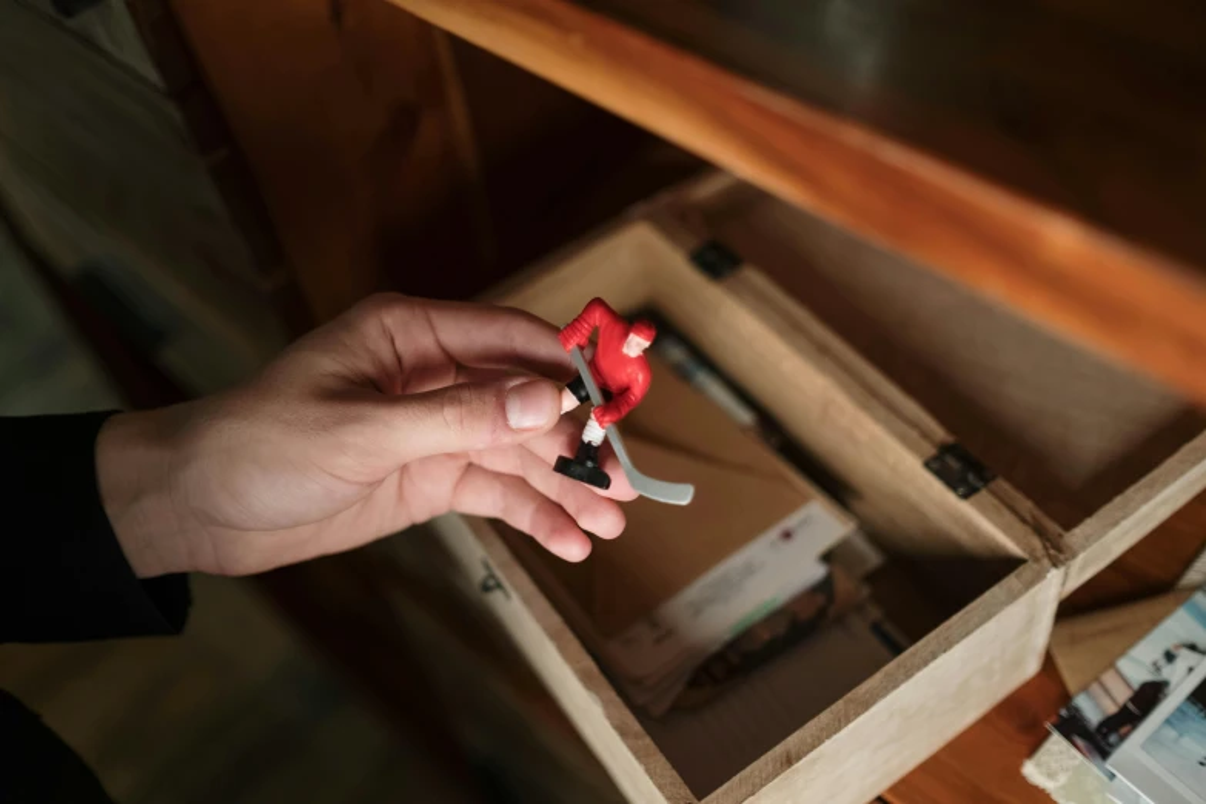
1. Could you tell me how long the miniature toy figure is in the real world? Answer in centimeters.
About 6.8 cm.
